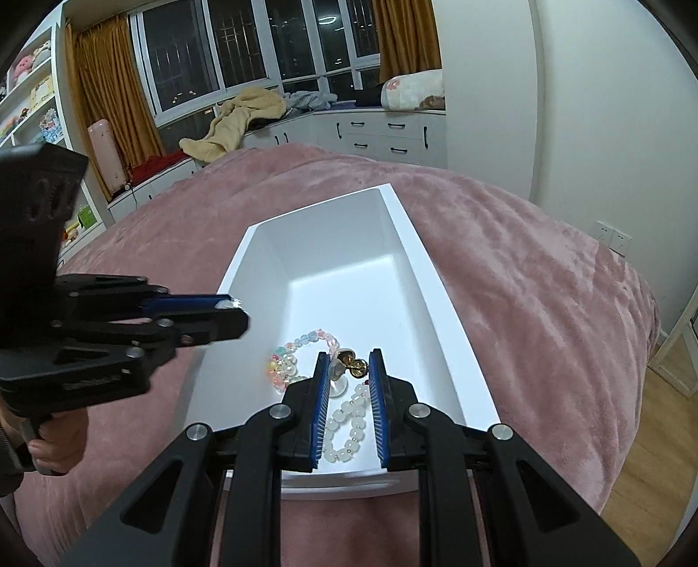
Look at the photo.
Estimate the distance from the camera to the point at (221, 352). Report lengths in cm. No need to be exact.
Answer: Around 19 centimeters
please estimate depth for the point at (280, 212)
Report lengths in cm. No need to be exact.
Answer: Around 54 centimeters
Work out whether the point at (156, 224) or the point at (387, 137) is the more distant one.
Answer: The point at (387, 137)
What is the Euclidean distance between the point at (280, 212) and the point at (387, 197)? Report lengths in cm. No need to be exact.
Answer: Around 32 centimeters
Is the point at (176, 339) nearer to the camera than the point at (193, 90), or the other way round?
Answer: The point at (176, 339)
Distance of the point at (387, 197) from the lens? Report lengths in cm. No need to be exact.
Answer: Around 27 centimeters
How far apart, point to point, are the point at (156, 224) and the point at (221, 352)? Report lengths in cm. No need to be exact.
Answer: Around 64 centimeters
